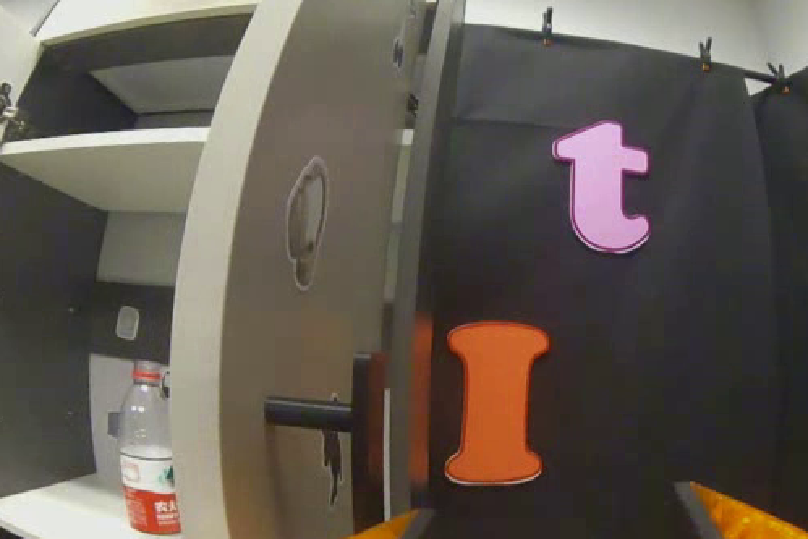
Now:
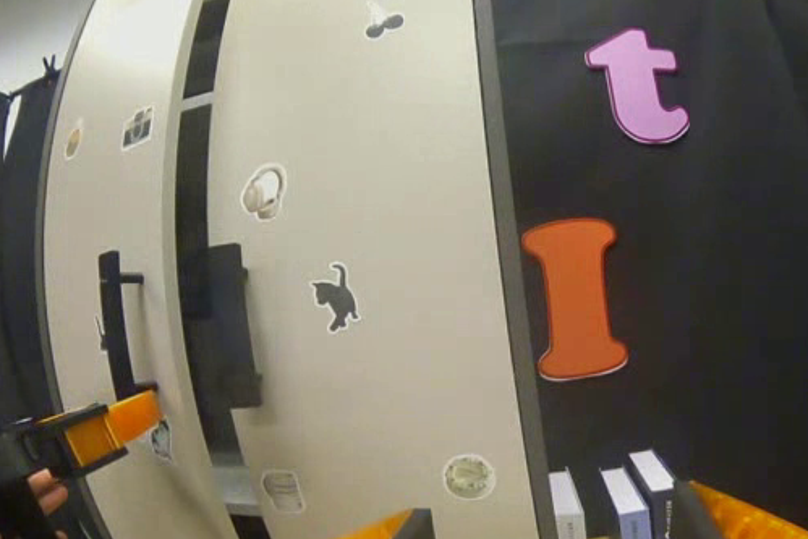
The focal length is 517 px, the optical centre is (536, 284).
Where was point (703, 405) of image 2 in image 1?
[612, 528]
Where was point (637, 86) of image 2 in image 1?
[601, 186]
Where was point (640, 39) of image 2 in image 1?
[615, 134]
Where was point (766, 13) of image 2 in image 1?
[754, 121]
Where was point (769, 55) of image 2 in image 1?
[749, 168]
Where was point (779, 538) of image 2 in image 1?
on the gripper
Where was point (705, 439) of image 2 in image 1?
out of view
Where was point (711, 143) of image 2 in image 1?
[668, 257]
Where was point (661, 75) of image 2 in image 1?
[629, 177]
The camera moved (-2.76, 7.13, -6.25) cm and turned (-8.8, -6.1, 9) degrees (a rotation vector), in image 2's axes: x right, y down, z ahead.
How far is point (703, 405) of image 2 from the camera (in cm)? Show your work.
Same point in image 1: (612, 528)
Lens distortion: too large to triangulate
Depth by eye ≈ 96.4 cm
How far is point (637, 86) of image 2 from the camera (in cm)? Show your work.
Same point in image 1: (601, 186)
Lens distortion: too large to triangulate
Depth by eye ≈ 97.4 cm
